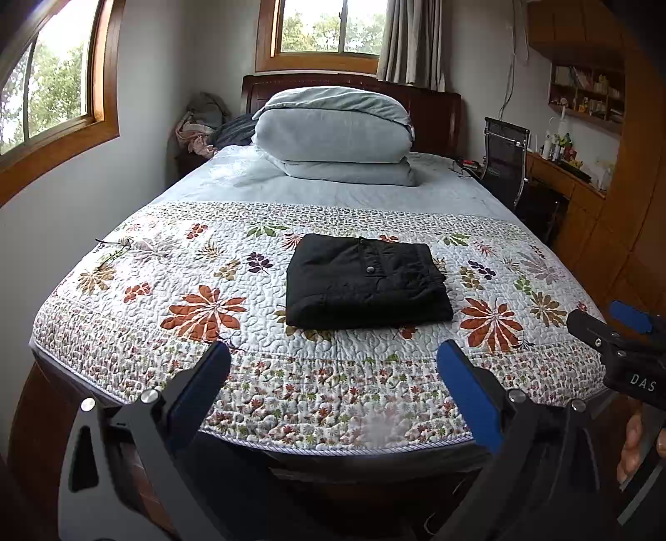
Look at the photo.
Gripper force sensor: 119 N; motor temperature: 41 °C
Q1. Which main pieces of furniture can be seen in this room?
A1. A bed, a chair, a desk and wall shelves.

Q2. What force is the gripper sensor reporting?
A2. The gripper force sensor reports 119 N.

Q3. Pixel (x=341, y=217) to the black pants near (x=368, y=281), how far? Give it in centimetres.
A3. The actual distance between pixel (x=341, y=217) and the black pants near (x=368, y=281) is close to 45.5 cm.

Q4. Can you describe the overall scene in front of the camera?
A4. The view shows a bedroom with a large bed covered by a floral quilt, with a folded black garment lying on it and folded pale bedding near the headboard. Windows with wooden frames let in daylight, and a chair and a wooden desk stand on the right. Dark gripper parts, some with blue pads, show in the foreground.

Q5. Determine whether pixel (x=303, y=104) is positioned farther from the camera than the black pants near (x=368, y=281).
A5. Yes

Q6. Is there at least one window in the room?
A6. Yes, there is.

